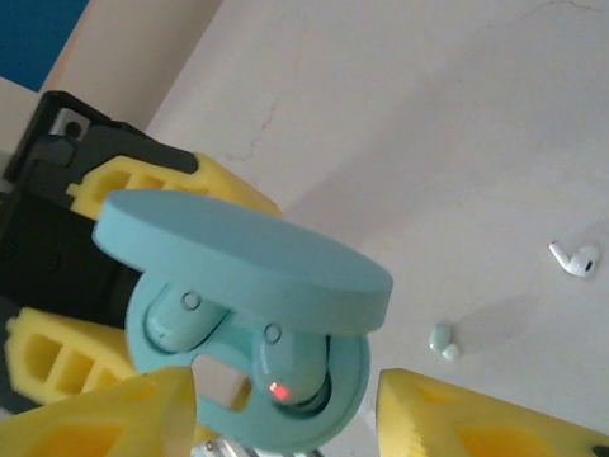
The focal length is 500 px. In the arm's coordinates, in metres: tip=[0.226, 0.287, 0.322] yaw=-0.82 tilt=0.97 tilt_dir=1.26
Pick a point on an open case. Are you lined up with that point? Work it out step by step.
Open case: pixel (242, 403)
Going straight down, the gripper lands at: (293, 390)
Error right in the picture ≈ -0.014 m
Error up in the picture ≈ -0.003 m
Picture right, in the arm's axes = (cos(yaw), sin(yaw)) = (cos(-0.82), sin(-0.82)) = (0.682, -0.731)
Picture up, in the arm's axes = (-sin(yaw), cos(yaw)) = (0.731, 0.682)
Move = error right * picture right + error up * picture up = -0.014 * (0.682, -0.731) + (-0.003) * (0.731, 0.682) = (-0.012, 0.008) m
Goal = tip + move = (0.226, 0.287) + (-0.012, 0.008) = (0.214, 0.295) m
Length of the move = sqrt((-0.012)^2 + 0.008^2) = 0.014 m
Lined up (within 0.02 m)? 0.014 < 0.02, so yes
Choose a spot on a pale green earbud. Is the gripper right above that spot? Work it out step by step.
Pale green earbud: pixel (443, 340)
Going straight down, the gripper lands at: (293, 390)
Error right in the picture ≈ -0.069 m (measured parallel to the ground, though from here the point appears right of the landing spot)
Error up in the picture ≈ 0.034 m
Picture right, in the arm's axes = (cos(yaw), sin(yaw)) = (cos(-0.82), sin(-0.82)) = (0.682, -0.731)
Picture up, in the arm's axes = (-sin(yaw), cos(yaw)) = (0.731, 0.682)
Move = error right * picture right + error up * picture up = -0.069 * (0.682, -0.731) + 0.034 * (0.731, 0.682) = (-0.022, 0.074) m
Goal = tip + move = (0.226, 0.287) + (-0.022, 0.074) = (0.204, 0.361) m
Length of the move = sqrt((-0.022)^2 + 0.074^2) = 0.077 m
Lined up (within 0.02 m)? 0.077 >= 0.02, so no
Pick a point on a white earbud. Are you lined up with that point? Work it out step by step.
White earbud: pixel (574, 260)
Going straight down, the gripper lands at: (293, 390)
Error right in the picture ≈ 0.027 m
Error up in the picture ≈ 0.083 m
Picture right, in the arm's axes = (cos(yaw), sin(yaw)) = (cos(-0.82), sin(-0.82)) = (0.682, -0.731)
Picture up, in the arm's axes = (-sin(yaw), cos(yaw)) = (0.731, 0.682)
Move = error right * picture right + error up * picture up = 0.027 * (0.682, -0.731) + 0.083 * (0.731, 0.682) = (0.079, 0.037) m
Goal = tip + move = (0.226, 0.287) + (0.079, 0.037) = (0.305, 0.324) m
Length of the move = sqrt(0.079^2 + 0.037^2) = 0.087 m
Lined up (within 0.02 m)? 0.087 >= 0.02, so no
